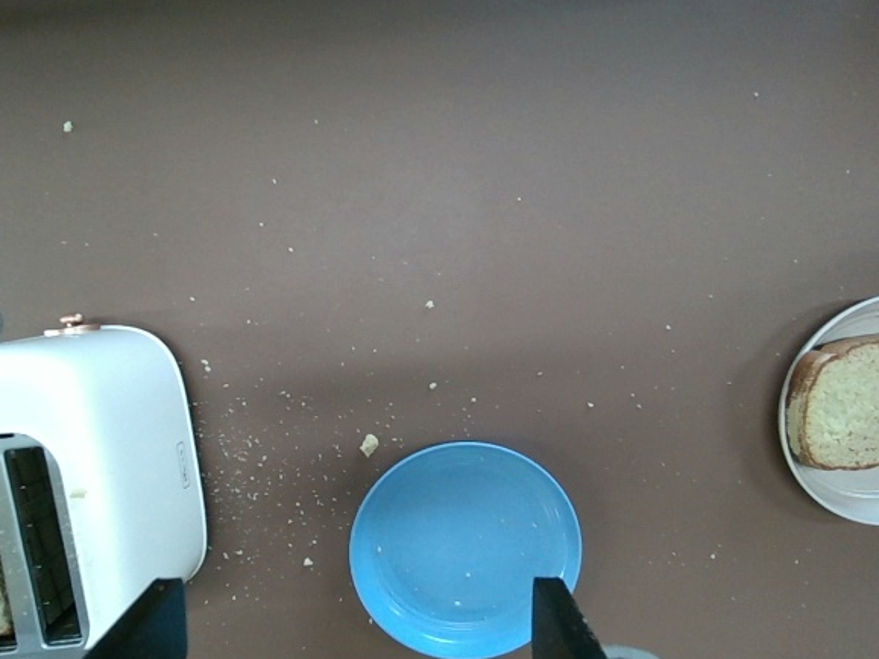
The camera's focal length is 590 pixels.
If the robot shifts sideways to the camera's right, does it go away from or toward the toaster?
away from

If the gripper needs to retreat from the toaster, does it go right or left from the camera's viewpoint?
right

